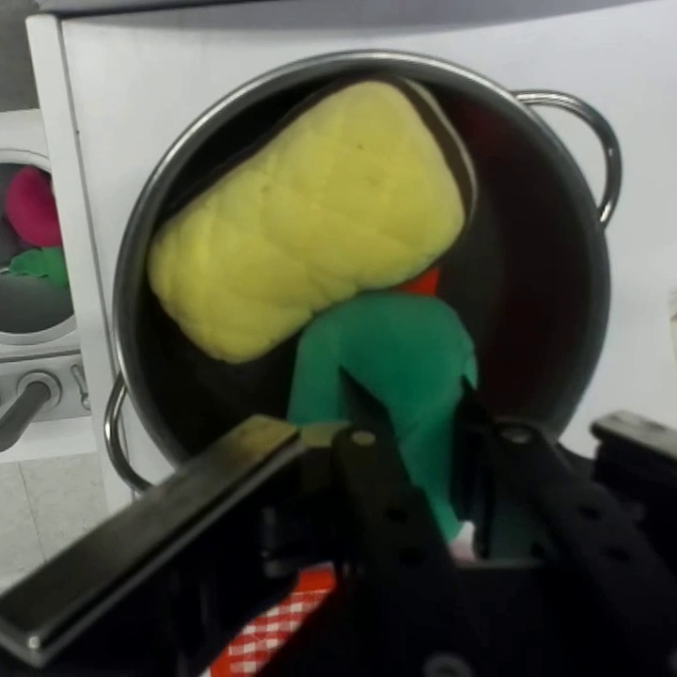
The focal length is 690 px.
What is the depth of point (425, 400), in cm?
14.4
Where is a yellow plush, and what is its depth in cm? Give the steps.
Position in the image: (334, 214)
Opposite edges: (167, 313), (452, 129)
Apparent span = sqrt((452 - 167)^2 + (313 - 129)^2) = 339 px
True span: about 8.2 cm
Distance from the camera = focal length * true span / apparent span = 690 * 8.2 / 339 = 16.7 cm
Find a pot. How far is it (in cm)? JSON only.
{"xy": [526, 261], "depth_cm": 18.5}
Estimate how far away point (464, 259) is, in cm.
19.8
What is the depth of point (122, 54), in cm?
20.2
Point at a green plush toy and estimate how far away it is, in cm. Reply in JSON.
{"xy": [392, 337], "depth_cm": 15.4}
